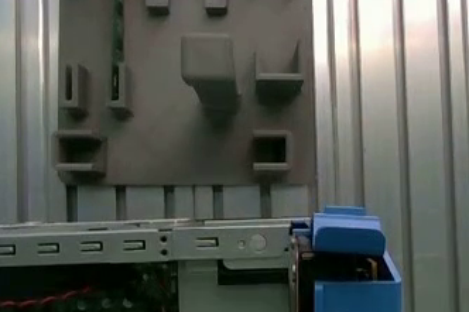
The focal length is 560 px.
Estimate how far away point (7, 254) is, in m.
0.285
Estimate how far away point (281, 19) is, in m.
0.467
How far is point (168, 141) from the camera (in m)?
0.457
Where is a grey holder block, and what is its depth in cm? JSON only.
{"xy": [79, 147], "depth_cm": 42.8}
